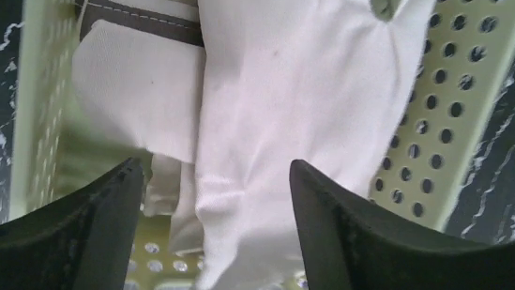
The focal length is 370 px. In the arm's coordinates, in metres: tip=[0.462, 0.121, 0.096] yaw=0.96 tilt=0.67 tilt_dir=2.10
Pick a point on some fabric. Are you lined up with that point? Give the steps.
Fabric: pixel (311, 69)
Spot straight below the gripper: (204, 152)
Gap right in the image: about 0.062 m
Gap up in the image: about 0.032 m
Image right, in the arm's axes = (cos(yaw), sin(yaw)) = (cos(0.96), sin(0.96)) = (0.574, 0.819)
Image up, in the arm's axes = (-sin(yaw), cos(yaw)) = (-0.819, 0.574)
Move = gap right * image right + gap up * image up = 0.062 * (0.574, 0.819) + 0.032 * (-0.819, 0.574) = (0.009, 0.069) m
Target = tip + move = (0.462, 0.121) + (0.009, 0.069) = (0.471, 0.190) m
Distance to move = sqrt(0.009^2 + 0.069^2) = 0.070 m
Lined up (within 0.02 m)? 0.070 >= 0.02, so no
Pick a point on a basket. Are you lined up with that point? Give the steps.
Basket: pixel (478, 19)
Spot straight below the gripper: (204, 152)
Gap right in the image: about 0.144 m
Gap up in the image: about 0.058 m
Image right, in the arm's axes = (cos(yaw), sin(yaw)) = (cos(0.96), sin(0.96)) = (0.574, 0.819)
Image up, in the arm's axes = (-sin(yaw), cos(yaw)) = (-0.819, 0.574)
Move = gap right * image right + gap up * image up = 0.144 * (0.574, 0.819) + 0.058 * (-0.819, 0.574) = (0.035, 0.151) m
Target = tip + move = (0.462, 0.121) + (0.035, 0.151) = (0.497, 0.272) m
Distance to move = sqrt(0.035^2 + 0.151^2) = 0.155 m
Lined up (within 0.02 m)? 0.155 >= 0.02, so no
